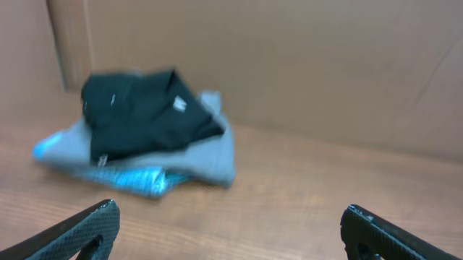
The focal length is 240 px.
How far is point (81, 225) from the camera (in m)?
0.073
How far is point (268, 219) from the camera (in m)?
0.343
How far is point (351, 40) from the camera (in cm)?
49.5
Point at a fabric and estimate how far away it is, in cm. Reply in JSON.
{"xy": [203, 162], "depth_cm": 36.4}
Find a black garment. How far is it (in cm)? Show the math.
Pixel: (147, 116)
Opposite edges: (86, 120), (197, 102)
Span in pixels = √((197 - 86)² + (120 - 102)²) = 112 px
Real span ≈ 18.5 cm
Distance from the camera = focal length · real span / span in pixels = 240 · 18.5 / 112 = 39.6 cm
